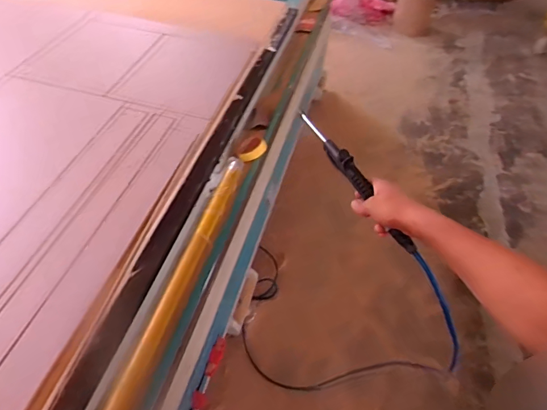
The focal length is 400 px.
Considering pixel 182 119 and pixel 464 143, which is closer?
pixel 182 119

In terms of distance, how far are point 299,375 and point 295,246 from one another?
1.779 feet

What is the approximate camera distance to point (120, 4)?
182.9 centimetres

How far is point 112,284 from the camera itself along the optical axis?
31.20 inches

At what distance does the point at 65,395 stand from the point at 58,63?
1381 mm

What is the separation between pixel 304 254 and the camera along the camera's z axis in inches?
75.18

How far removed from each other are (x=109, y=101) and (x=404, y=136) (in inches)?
78.51

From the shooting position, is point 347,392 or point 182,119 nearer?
point 182,119

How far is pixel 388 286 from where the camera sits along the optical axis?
176.2cm

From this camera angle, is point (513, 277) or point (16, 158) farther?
point (16, 158)

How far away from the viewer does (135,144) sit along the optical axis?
3.386 ft

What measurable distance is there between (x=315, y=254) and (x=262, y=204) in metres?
0.433

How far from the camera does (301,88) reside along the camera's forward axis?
1.881 metres

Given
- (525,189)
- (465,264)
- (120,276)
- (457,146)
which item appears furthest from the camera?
(457,146)

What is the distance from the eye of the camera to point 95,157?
0.993 meters

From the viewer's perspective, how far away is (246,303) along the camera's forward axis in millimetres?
1656

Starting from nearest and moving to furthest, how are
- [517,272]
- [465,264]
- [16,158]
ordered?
[517,272] → [465,264] → [16,158]

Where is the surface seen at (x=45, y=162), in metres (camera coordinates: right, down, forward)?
(-0.564, -0.107, 0.975)

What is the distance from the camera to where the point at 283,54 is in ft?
5.472

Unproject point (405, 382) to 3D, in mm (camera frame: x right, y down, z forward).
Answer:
(482, 645, 1538)

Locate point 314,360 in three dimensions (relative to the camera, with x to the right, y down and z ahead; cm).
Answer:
(15.7, 59.4, 160.1)

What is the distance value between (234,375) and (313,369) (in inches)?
11.91

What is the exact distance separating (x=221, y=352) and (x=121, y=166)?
2.836 ft
